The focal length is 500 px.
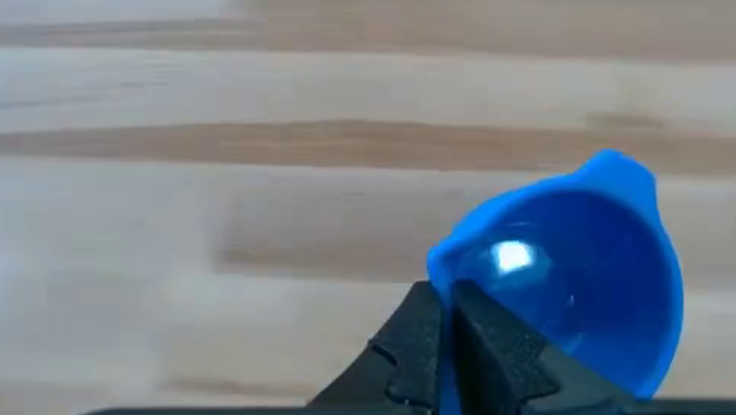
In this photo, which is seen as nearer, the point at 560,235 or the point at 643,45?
the point at 560,235

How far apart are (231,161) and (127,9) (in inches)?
2.85

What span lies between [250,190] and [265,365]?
6.8 cm

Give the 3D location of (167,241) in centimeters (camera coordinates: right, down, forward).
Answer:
(-7.8, 1.3, 19.7)

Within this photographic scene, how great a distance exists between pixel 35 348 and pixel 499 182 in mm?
193

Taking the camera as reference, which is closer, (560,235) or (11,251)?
(560,235)

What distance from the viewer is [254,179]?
0.194m

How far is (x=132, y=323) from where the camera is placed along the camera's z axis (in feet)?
0.651

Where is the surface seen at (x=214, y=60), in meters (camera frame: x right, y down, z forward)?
(-0.059, -0.057, 0.196)

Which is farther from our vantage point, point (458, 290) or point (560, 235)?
point (560, 235)

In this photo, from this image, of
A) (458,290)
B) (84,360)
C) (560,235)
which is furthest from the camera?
(84,360)

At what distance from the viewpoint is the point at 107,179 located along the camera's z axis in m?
0.200

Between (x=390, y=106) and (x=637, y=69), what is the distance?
9.4 cm

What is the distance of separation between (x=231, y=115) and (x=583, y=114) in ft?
0.440

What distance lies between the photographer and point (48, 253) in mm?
202

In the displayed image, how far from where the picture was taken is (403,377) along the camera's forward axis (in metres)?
0.063

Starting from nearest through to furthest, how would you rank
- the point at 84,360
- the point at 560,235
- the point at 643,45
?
the point at 560,235, the point at 643,45, the point at 84,360

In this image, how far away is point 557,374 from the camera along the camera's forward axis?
2.51 inches

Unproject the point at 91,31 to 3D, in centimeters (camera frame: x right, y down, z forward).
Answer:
(-10.8, -6.9, 20.1)

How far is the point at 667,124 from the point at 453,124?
0.080 meters

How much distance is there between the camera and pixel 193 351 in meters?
0.196

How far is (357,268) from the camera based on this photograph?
190mm

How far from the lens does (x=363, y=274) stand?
0.190 metres
